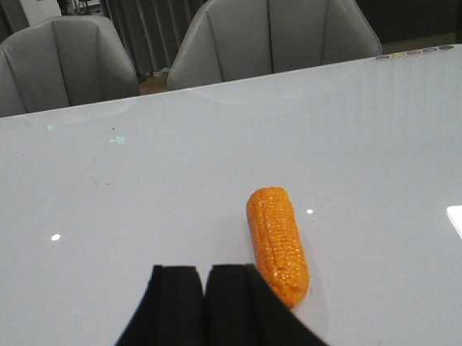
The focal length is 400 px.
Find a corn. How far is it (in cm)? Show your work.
Location: (277, 246)
Endpoints: (254, 253), (300, 242)
Apparent size = sqrt((300 - 254)^2 + (253 - 242)^2) = 47 px
True size: about 3.8 cm
Depth = focal length * true size / apparent size = 400 * 3.8 / 47 = 32.3 cm
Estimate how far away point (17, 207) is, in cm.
54.9
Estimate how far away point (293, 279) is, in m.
0.30
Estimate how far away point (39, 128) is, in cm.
83.5
